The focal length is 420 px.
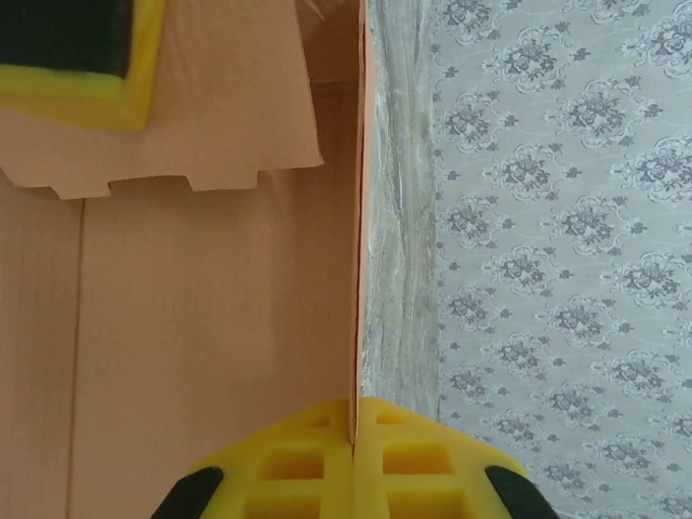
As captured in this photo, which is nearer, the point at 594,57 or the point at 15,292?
the point at 15,292

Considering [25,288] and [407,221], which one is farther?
[407,221]

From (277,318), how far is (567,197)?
0.432 metres

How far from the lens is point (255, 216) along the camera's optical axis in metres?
0.127

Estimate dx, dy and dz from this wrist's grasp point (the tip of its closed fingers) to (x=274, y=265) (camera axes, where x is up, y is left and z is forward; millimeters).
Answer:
(34, 23, 35)

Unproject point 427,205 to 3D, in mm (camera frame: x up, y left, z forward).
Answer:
(61, -90, 476)

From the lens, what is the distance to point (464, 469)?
2.47 inches

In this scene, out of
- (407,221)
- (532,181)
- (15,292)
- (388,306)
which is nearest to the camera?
(15,292)

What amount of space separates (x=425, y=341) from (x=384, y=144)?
0.250 m

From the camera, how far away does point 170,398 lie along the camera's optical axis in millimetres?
132

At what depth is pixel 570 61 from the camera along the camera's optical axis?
16.60 inches

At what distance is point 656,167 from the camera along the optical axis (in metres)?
0.417

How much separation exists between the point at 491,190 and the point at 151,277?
438 mm

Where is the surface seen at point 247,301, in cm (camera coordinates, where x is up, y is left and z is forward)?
(-1.3, 3.1, 12.9)

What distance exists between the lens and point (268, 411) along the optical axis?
0.425 ft

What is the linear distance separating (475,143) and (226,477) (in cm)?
48.5

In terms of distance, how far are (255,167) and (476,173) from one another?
0.440 metres

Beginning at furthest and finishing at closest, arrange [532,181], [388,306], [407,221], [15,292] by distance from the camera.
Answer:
[532,181] > [407,221] > [388,306] > [15,292]

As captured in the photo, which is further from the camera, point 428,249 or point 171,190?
point 428,249

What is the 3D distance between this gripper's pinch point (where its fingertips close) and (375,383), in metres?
0.297

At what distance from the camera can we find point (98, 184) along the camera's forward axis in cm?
10.3

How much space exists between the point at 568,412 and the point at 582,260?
20.6 centimetres

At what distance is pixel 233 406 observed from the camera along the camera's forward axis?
5.13 inches

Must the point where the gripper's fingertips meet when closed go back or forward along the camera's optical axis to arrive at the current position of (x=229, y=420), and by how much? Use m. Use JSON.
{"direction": "forward", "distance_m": 0.037}

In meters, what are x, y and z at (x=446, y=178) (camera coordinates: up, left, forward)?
(0.099, -0.120, 0.514)

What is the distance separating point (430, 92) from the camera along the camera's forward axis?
461 millimetres

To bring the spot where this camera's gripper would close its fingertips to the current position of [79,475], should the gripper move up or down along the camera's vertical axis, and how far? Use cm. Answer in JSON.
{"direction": "down", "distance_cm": 3.4}
